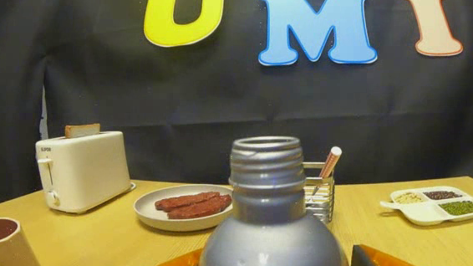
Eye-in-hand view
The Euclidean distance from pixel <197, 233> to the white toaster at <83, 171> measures 0.28 meters.
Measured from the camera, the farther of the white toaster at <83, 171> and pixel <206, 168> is pixel <206, 168>.
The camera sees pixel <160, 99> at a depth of 0.80 meters.
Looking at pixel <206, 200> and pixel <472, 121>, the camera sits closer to pixel <206, 200>.
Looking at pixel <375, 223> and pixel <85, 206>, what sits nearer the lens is pixel <375, 223>.
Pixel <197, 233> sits 0.39 meters from the camera.
